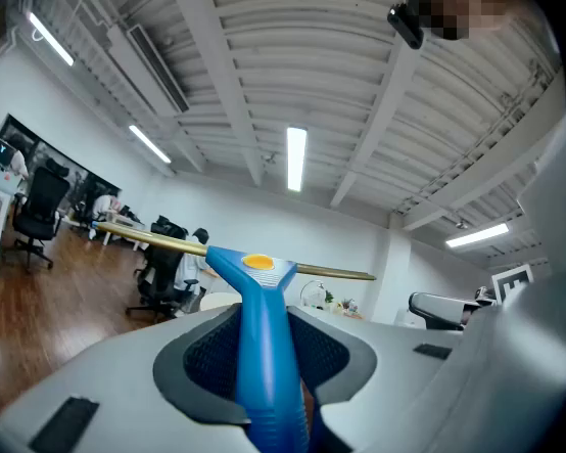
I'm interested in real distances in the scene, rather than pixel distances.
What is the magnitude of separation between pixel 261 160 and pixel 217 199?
1501 mm

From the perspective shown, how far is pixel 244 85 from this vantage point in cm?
153.7

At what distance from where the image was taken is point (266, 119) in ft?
6.55

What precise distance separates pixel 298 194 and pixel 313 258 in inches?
55.79

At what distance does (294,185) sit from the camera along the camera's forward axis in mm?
2407

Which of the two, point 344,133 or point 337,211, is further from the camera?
point 337,211

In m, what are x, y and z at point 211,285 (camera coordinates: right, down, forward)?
(-0.908, 0.777, 1.789)

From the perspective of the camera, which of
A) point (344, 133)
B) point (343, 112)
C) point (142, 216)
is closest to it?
point (343, 112)

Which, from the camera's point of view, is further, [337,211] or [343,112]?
[337,211]

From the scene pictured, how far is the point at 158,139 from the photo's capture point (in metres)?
3.07

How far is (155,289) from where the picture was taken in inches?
45.07

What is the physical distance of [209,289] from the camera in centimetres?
174.3

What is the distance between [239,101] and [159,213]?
3.69 m

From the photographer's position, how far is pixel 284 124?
2.02 metres

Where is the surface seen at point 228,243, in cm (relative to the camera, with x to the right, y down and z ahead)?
(-121.6, 39.2, 327.7)

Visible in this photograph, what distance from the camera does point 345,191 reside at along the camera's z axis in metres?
2.64

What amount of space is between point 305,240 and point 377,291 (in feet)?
5.92

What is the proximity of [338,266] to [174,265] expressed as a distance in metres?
2.90

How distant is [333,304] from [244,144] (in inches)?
112.54

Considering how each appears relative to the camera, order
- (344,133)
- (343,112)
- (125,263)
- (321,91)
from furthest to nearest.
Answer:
(125,263) → (344,133) → (343,112) → (321,91)

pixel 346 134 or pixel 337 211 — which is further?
pixel 337 211

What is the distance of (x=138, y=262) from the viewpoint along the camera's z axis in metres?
2.55

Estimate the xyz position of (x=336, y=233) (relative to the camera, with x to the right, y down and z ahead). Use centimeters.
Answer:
(116.4, 15.4, 328.5)
